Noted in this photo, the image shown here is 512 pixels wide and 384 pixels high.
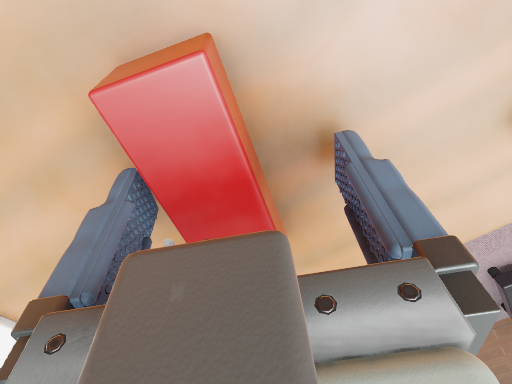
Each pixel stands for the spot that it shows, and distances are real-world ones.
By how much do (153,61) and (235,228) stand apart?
0.261 ft

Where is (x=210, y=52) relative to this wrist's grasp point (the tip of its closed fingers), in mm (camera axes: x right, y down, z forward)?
(-9, -41, -46)

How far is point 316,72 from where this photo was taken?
0.142 meters

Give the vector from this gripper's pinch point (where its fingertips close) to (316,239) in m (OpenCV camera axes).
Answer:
(0.048, 0.041, 0.049)

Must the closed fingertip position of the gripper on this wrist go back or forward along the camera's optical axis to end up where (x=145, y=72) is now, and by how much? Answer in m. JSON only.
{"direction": "back", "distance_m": 0.053}

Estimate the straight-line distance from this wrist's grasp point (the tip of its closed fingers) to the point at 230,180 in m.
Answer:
0.026

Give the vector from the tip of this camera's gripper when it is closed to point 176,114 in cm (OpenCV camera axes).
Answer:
(-2.1, -1.9, -4.4)

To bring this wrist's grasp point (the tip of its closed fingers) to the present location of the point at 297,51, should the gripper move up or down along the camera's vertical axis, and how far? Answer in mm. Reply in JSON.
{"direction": "up", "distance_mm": 52}

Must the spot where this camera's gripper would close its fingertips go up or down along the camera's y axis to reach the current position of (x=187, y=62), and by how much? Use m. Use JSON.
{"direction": "up", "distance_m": 0.033}

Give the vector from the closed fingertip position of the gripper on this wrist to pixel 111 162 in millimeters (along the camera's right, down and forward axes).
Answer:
(-68, -6, 6)

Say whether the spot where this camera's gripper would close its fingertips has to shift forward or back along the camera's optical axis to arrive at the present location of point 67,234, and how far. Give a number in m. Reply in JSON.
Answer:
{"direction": "forward", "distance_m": 0.034}

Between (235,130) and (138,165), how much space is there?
0.042 metres

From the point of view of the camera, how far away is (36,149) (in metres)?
0.157

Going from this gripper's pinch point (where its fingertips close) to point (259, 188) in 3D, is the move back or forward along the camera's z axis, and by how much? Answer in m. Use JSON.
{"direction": "back", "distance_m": 0.020}

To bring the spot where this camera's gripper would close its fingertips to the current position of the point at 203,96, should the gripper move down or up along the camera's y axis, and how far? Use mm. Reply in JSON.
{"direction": "up", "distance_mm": 24}

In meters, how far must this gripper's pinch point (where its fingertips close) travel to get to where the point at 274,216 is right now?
0.029

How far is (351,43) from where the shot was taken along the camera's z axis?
0.135m

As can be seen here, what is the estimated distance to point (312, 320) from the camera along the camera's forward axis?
0.211ft

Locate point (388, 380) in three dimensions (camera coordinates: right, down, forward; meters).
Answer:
(0.023, 0.032, 0.053)
